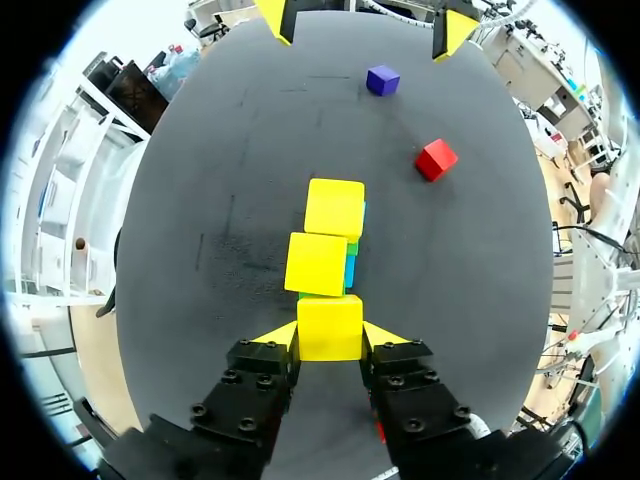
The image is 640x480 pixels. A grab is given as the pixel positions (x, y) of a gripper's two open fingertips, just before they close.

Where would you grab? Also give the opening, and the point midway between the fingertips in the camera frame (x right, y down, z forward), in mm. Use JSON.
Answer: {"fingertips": [[287, 230], [368, 254]], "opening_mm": 57, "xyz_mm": [-1, -1, 140]}

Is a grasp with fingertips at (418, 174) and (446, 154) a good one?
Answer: Yes

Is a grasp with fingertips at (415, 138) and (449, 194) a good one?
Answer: Yes

